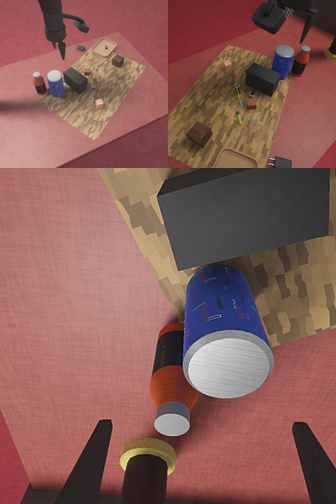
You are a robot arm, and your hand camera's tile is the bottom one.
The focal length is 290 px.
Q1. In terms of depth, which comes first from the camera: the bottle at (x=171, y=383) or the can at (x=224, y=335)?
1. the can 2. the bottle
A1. 1.

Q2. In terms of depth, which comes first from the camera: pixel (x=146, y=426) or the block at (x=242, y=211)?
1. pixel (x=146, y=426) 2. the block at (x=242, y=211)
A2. 2.

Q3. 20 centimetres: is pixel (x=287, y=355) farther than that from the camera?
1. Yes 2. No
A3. 1.

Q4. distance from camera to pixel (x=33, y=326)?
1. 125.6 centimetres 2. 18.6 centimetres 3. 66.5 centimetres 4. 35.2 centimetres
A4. 4.

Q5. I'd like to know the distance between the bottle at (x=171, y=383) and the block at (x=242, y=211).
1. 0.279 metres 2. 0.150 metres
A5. 2.

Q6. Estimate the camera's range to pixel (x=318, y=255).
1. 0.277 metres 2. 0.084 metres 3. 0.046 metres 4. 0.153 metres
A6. 1.

